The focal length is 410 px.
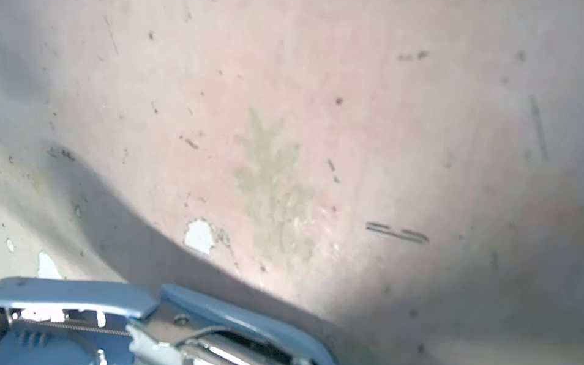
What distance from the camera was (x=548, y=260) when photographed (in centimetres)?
7.1

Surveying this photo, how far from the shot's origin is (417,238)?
0.08 metres

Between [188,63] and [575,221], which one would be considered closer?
[575,221]

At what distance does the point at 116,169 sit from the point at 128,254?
0.03 meters

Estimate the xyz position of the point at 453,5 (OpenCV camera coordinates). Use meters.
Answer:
(0.026, -0.027, 0.067)

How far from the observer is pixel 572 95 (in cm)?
6.3

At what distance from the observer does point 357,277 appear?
0.09 m

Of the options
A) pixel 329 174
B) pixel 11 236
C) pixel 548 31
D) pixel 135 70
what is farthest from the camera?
pixel 11 236

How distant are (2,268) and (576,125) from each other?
0.24 meters

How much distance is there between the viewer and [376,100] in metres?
0.08

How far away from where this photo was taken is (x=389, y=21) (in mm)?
73

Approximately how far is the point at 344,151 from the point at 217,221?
43 mm

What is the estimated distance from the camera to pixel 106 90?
0.12 m

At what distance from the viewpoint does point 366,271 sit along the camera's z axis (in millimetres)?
90

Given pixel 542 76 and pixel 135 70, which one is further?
pixel 135 70

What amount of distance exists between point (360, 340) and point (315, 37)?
6.3 centimetres

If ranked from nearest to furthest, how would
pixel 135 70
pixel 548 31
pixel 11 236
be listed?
pixel 548 31
pixel 135 70
pixel 11 236

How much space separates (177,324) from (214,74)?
0.206 feet

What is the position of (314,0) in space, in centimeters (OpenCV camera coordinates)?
(0.4, -3.2, 7.9)

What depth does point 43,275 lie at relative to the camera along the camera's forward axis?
178 millimetres

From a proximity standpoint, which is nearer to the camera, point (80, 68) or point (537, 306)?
point (537, 306)

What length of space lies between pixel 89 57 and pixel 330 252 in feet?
0.29

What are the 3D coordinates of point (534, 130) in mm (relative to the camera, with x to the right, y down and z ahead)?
(38, -8, 67)
